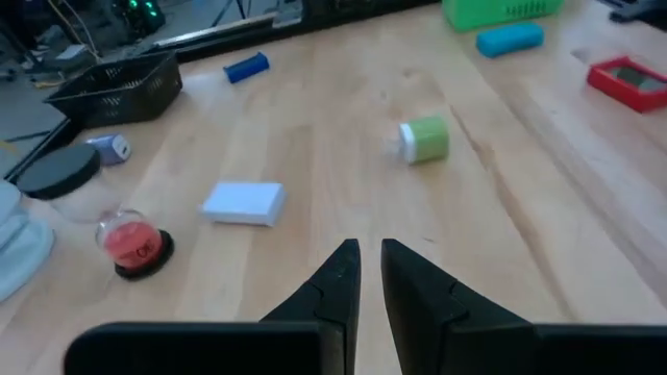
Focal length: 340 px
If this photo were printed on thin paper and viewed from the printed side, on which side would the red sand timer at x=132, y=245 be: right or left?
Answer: left
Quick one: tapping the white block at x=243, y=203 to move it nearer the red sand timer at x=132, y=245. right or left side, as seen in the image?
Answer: right
